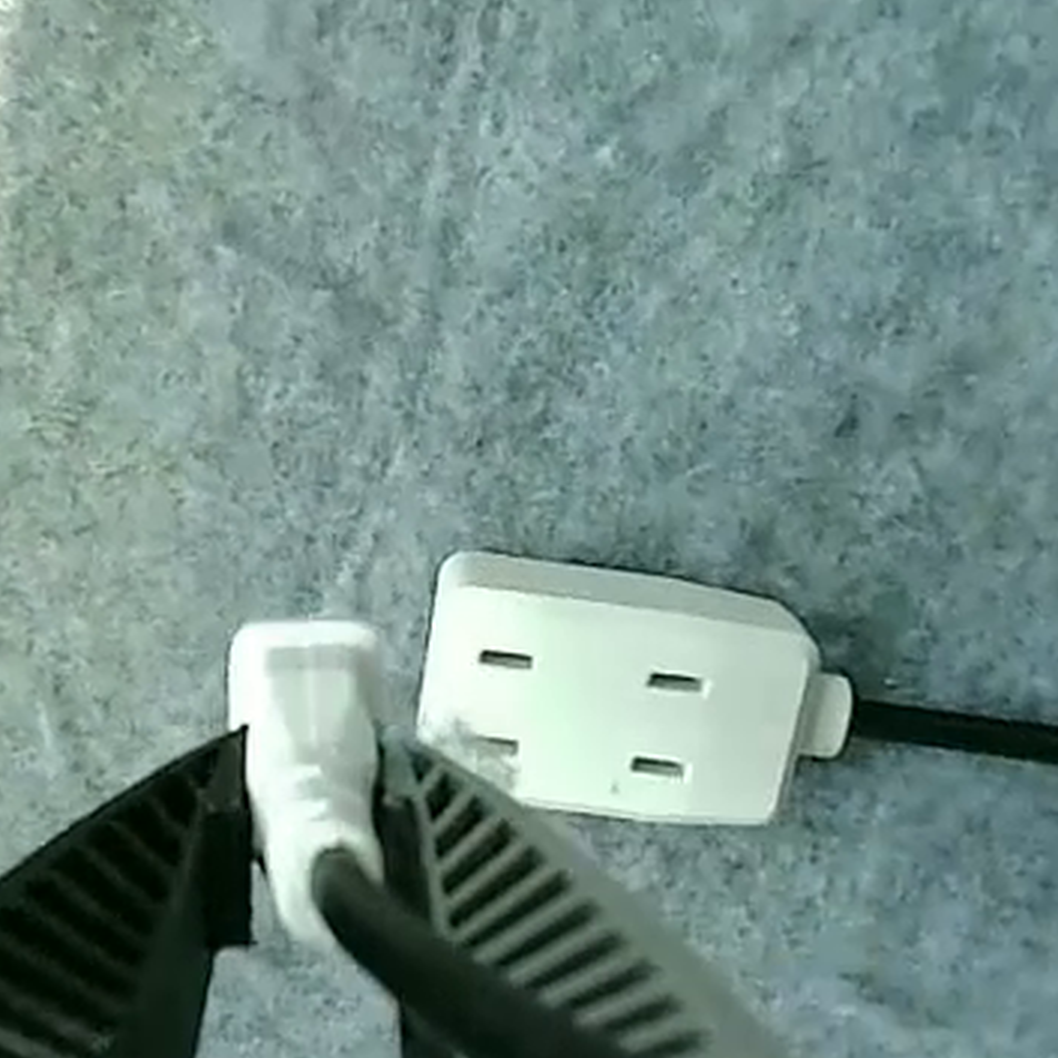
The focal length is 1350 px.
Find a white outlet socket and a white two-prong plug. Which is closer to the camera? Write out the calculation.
White outlet socket: at (618, 687), depth ~ 17.7 cm
White two-prong plug: at (298, 717), depth ~ 13.2 cm
Depths: 13.2 < 17.7
Answer: white two-prong plug
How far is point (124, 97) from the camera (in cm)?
18.6
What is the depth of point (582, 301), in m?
0.184
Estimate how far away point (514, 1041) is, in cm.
8.5
